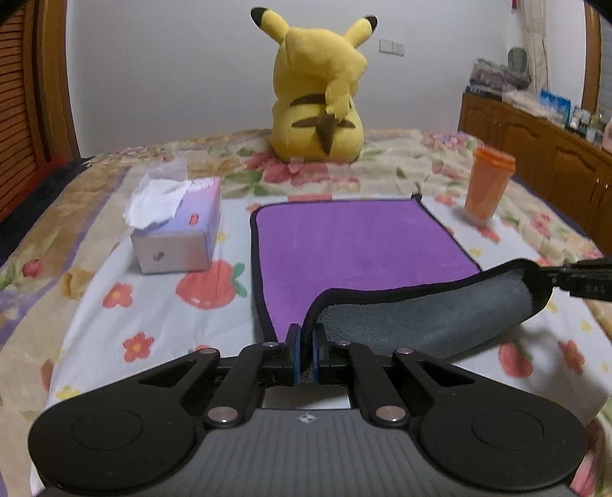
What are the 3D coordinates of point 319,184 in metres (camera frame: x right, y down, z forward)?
(0.021, -0.166, 0.575)

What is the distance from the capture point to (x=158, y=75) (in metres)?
1.16

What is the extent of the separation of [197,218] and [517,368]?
1.252 feet

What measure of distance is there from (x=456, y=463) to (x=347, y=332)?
12.4 centimetres

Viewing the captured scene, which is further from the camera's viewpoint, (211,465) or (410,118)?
(410,118)

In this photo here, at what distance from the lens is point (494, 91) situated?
1254mm

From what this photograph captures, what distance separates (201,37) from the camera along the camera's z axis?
108.3 cm

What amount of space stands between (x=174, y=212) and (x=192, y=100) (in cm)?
142.6

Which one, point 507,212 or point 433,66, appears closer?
point 507,212

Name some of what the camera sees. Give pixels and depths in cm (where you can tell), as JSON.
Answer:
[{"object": "wooden cabinet", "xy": [543, 153]}, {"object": "yellow plush toy", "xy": [321, 99], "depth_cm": 58.1}, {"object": "purple towel", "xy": [356, 245], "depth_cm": 36.6}, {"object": "tissue box", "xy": [176, 229], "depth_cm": 28.2}, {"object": "grey underside", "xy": [428, 321], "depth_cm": 19.1}]

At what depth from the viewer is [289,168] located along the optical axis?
61.0cm

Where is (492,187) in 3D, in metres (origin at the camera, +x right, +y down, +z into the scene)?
(0.309, -0.130, 0.393)

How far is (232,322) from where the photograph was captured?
0.853ft

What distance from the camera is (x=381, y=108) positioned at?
155.3cm

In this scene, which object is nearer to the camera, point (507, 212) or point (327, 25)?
point (507, 212)

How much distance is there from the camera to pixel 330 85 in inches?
21.20

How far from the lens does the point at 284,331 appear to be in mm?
250

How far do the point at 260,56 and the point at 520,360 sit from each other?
1.67m
